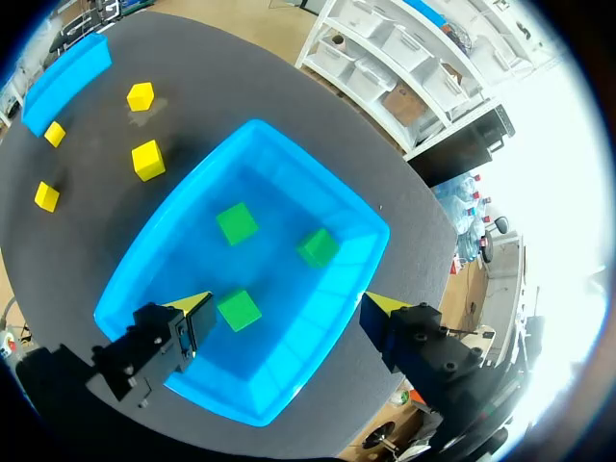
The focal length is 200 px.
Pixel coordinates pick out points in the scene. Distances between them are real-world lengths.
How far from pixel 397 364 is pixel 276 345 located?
15.6cm

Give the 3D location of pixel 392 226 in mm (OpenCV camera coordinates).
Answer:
(139, 2, 272)

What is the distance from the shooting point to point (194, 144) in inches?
8.24

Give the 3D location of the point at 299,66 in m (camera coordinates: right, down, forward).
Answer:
(0.026, -1.232, 1.231)

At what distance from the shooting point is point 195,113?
217 mm

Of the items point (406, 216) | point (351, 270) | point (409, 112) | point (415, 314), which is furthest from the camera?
point (409, 112)

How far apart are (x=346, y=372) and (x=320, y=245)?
7.08 inches

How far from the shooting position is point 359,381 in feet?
0.69

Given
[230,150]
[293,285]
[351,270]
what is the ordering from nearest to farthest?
[230,150], [351,270], [293,285]

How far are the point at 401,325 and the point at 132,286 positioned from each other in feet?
0.63

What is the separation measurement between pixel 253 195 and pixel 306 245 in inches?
3.10

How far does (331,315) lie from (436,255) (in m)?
0.26

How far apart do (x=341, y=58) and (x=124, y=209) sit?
150.2 cm

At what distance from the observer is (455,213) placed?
1042mm

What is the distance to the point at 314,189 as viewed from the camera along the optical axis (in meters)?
0.19

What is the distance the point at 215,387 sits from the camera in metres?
0.13

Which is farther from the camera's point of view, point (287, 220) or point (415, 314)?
point (287, 220)

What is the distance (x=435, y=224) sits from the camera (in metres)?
0.31

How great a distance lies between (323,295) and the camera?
19.0 cm

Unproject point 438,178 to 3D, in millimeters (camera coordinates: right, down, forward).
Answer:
(1146, -378, 1324)

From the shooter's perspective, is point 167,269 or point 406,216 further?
point 406,216

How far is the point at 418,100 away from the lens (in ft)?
3.38
